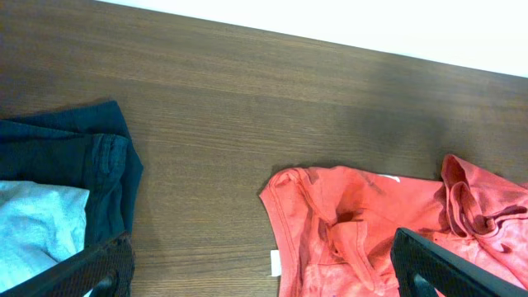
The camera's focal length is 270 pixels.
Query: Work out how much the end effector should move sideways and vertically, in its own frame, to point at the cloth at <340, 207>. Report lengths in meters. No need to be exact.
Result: Right 0.11 meters, down 0.18 meters
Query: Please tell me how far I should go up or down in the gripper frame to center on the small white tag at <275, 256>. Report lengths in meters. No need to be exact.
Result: Down 0.22 meters
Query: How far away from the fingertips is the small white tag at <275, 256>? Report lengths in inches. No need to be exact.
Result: About 12 inches
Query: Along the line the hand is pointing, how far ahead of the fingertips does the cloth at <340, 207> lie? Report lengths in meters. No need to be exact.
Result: About 0.25 meters
